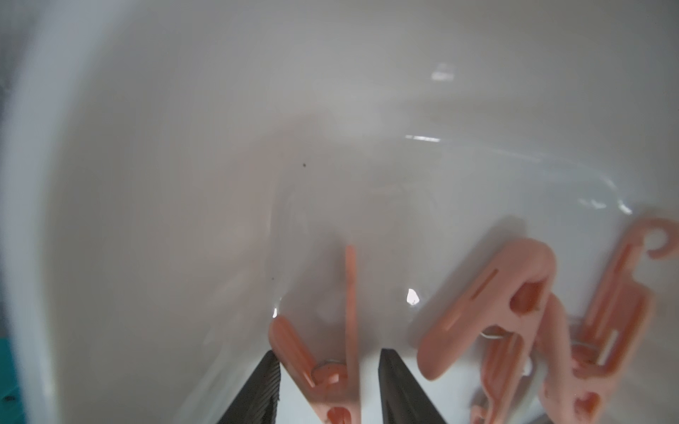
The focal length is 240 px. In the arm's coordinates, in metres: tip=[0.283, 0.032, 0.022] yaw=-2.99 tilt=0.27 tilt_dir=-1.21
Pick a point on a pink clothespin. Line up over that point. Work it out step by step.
Pink clothespin: pixel (331, 370)
Spot straight below the gripper: (330, 360)
Offset right in the image ≈ 0.001 m
Offset up in the image ≈ -0.001 m
Image right, in the arm's axes = (cos(yaw), sin(yaw)) = (cos(-2.99), sin(-2.99)) = (-0.989, -0.151)
Image up, in the arm's axes = (-sin(yaw), cos(yaw)) = (0.151, -0.989)
Move = offset right × image right + offset up × image up = 0.001 × (-0.989, -0.151) + (-0.001) × (0.151, -0.989) = (-0.001, 0.001) m
New position = tip + move = (0.283, 0.032) + (-0.001, 0.001) = (0.282, 0.033) m
Length of the move = √((-0.001)² + 0.001²) = 0.001 m
Already lined up (within 0.02 m)? 0.001 < 0.02, so yes
